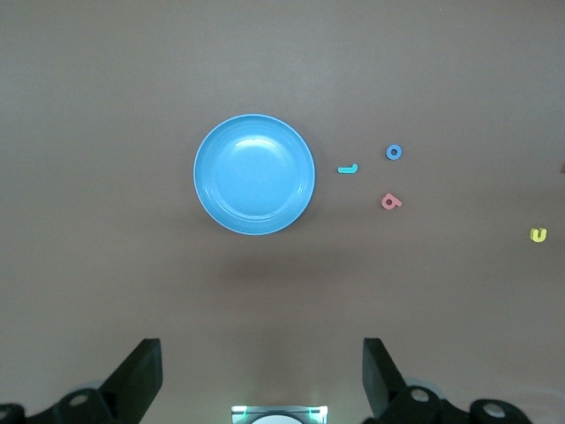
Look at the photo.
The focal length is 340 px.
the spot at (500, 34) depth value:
53.8 cm
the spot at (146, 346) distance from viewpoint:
13.9 cm
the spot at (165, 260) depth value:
61.3 cm
